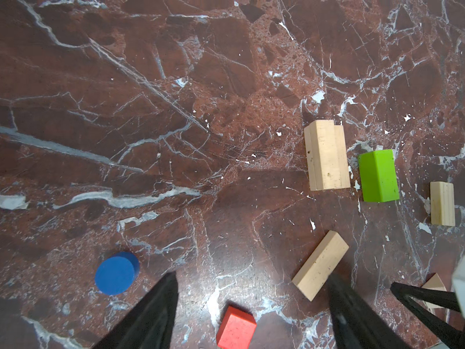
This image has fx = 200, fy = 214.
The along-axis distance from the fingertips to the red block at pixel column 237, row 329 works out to 0.05 metres.
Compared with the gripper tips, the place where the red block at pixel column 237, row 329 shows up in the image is lower.
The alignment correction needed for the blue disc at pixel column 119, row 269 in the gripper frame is 0.12 metres to the left and 0.06 metres down.
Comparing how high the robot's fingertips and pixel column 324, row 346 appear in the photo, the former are higher.
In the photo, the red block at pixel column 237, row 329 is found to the left of the gripper.
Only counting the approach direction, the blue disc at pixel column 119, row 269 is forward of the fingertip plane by 0.06 metres.
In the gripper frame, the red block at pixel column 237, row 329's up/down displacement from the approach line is 0.13 metres down.
